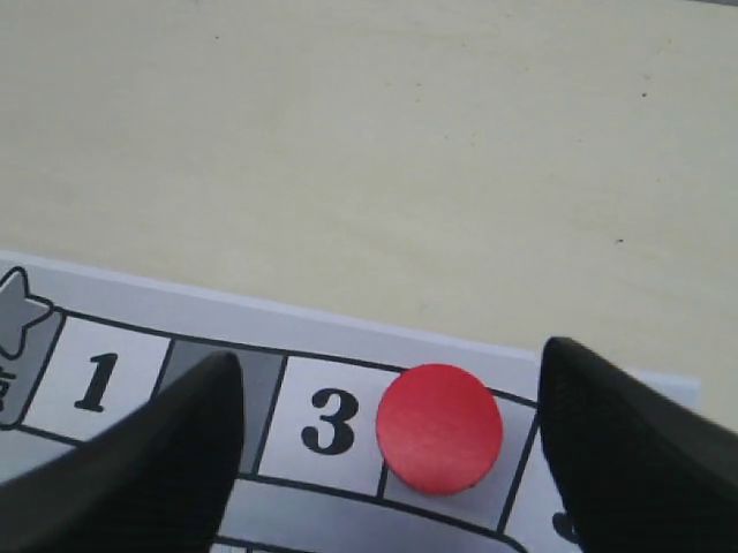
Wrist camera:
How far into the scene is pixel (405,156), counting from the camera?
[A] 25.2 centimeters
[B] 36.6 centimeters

A

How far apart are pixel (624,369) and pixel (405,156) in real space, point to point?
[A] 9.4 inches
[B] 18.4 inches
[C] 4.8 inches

C

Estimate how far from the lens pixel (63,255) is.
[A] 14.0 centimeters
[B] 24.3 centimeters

B

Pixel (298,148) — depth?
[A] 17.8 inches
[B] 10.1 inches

B

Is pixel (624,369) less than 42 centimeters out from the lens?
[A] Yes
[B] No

A

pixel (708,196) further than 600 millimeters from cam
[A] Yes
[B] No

B

